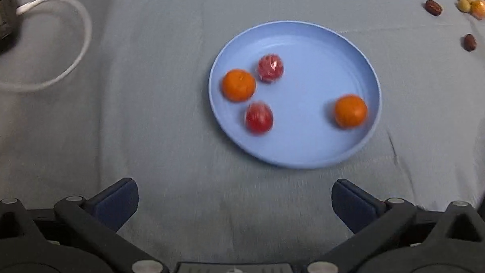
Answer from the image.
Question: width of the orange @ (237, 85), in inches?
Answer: 1.5 inches

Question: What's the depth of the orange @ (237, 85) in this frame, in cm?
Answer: 33.4 centimeters

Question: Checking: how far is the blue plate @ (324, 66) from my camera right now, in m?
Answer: 0.365 meters

